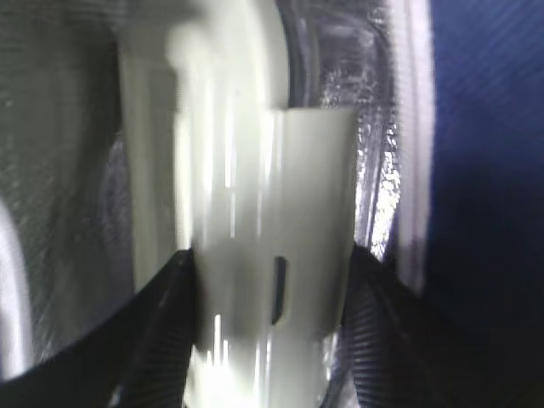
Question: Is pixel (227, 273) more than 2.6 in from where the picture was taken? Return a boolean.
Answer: True

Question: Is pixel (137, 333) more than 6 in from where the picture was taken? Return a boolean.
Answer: False

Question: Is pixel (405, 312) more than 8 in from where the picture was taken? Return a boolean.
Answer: False

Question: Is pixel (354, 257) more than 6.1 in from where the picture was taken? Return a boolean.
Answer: False

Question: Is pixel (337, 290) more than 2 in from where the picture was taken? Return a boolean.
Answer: True

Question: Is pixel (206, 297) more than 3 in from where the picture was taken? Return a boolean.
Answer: True

